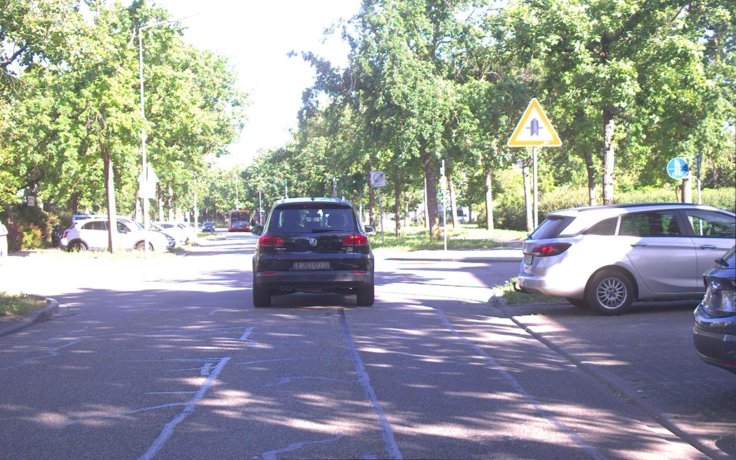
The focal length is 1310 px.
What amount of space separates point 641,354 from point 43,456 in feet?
23.1

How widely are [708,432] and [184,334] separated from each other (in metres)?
8.63

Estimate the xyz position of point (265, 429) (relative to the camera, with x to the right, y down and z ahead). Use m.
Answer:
(-0.70, 1.41, 9.15)

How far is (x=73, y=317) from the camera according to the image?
20652 mm

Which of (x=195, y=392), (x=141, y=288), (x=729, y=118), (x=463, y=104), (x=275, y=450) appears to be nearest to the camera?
(x=275, y=450)

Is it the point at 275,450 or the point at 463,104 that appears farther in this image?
the point at 463,104

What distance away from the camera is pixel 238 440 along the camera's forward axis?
862 cm

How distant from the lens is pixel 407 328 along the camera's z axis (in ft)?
54.5

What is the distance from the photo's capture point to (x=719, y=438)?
8543mm

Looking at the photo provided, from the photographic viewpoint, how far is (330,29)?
47823mm

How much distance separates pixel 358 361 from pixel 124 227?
37408 mm

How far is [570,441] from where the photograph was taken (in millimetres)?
8783

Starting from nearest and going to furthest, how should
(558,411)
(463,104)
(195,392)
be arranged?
(558,411) < (195,392) < (463,104)

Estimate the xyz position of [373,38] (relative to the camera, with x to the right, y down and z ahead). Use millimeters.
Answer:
(277, -6813, 48090)

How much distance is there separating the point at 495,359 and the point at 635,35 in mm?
11223

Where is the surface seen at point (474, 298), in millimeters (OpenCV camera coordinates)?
(1799, 1198, 21723)

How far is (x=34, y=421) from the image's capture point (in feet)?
32.4

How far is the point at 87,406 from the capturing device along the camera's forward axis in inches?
409

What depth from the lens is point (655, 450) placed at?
8359 mm

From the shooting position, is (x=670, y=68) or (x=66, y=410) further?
(x=670, y=68)

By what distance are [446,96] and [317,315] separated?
2880cm

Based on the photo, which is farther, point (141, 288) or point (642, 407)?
point (141, 288)

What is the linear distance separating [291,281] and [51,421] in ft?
30.1
